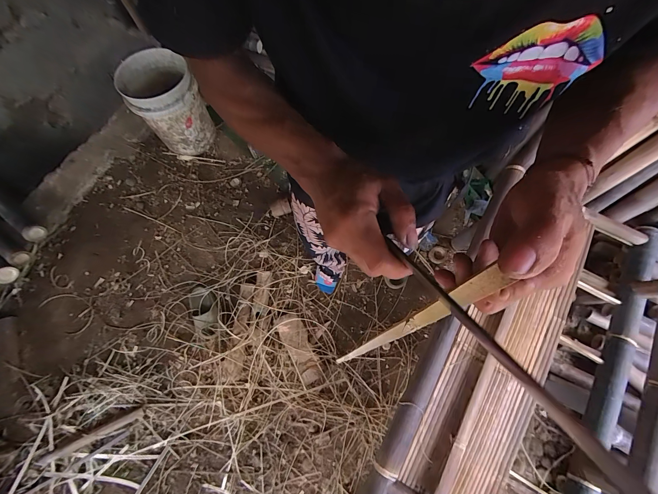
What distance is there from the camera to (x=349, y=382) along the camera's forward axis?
1177mm

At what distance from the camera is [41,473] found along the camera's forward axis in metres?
1.029

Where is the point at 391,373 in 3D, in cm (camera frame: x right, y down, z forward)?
(26.1, 52.2, 118.9)

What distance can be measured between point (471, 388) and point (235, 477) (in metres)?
0.917

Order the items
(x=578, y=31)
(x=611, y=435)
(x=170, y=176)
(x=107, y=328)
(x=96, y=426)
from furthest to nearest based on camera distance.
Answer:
(x=170, y=176) → (x=107, y=328) → (x=96, y=426) → (x=611, y=435) → (x=578, y=31)

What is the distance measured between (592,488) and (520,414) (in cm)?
24.8

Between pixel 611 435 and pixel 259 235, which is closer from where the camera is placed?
pixel 611 435

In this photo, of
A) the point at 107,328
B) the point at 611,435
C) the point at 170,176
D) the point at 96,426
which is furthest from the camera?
the point at 170,176

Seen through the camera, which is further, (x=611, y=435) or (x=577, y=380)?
(x=577, y=380)

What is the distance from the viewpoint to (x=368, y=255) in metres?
0.230

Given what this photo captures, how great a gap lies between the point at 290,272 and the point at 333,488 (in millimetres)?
842

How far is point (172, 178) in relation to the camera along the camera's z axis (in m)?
1.427

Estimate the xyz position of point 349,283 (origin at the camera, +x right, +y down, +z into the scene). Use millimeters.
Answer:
(94, 167, 1303)

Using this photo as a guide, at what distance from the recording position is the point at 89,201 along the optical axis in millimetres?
1391

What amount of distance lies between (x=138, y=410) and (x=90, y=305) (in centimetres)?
49.3

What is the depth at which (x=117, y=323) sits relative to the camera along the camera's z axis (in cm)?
123.4

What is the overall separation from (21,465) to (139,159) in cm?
132.4

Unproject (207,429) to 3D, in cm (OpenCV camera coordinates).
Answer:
(-47.3, 71.0, 111.5)

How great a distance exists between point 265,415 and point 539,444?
1.073 metres

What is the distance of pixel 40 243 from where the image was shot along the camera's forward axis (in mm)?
1240

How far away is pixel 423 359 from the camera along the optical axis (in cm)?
92.1

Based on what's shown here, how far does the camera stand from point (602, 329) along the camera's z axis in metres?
1.158

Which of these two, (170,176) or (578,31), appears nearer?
(578,31)
